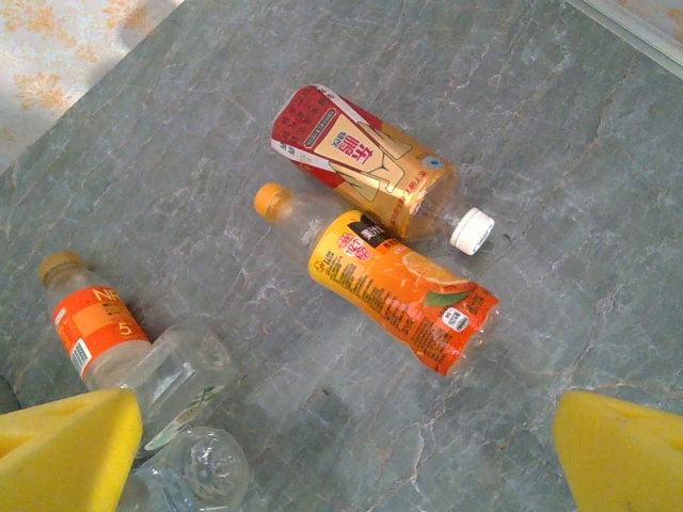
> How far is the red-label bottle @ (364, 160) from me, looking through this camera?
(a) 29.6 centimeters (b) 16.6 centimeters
a
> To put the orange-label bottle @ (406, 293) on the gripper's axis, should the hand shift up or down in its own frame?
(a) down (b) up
a
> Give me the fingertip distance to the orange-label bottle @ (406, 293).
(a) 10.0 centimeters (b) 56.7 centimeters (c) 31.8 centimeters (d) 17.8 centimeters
d
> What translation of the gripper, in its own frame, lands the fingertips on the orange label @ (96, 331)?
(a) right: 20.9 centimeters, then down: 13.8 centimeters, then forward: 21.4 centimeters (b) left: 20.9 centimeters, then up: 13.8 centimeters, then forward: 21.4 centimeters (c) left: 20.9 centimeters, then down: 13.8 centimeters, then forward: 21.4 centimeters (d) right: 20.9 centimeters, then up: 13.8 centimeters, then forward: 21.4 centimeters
c
